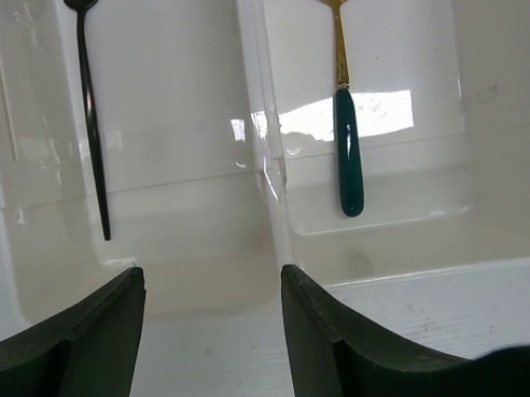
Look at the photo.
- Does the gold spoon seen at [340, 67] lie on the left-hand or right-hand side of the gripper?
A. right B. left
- A.
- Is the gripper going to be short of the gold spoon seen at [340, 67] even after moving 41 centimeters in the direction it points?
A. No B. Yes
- A.
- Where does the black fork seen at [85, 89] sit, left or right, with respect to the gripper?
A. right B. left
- B.
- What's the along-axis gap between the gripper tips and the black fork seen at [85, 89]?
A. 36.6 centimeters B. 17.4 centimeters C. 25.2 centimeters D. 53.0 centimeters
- B.
